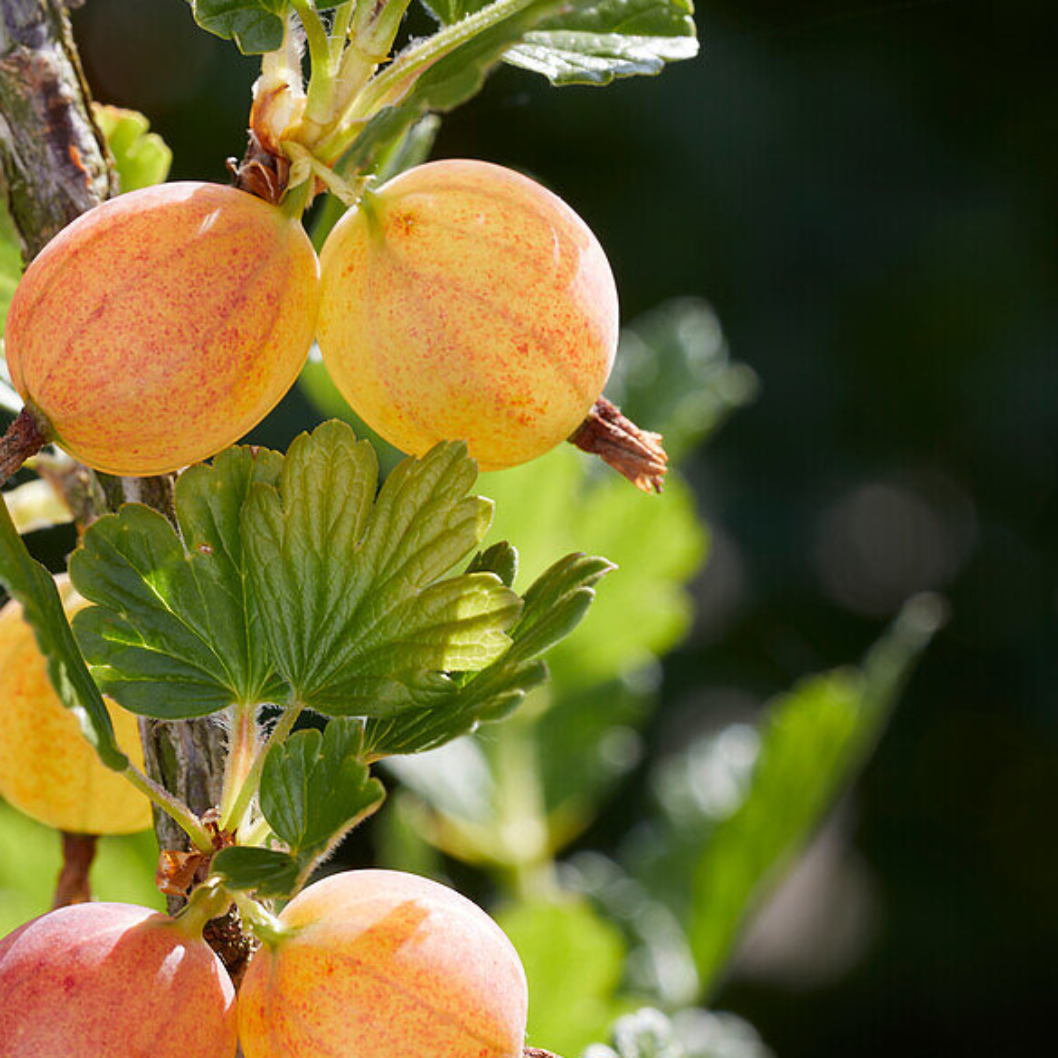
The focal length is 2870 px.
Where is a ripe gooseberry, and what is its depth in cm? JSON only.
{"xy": [163, 324], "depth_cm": 20.2}
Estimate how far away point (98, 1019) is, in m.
0.199
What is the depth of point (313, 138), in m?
0.212
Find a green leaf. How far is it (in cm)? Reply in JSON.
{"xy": [293, 585], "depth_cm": 20.9}
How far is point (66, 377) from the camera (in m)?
0.203
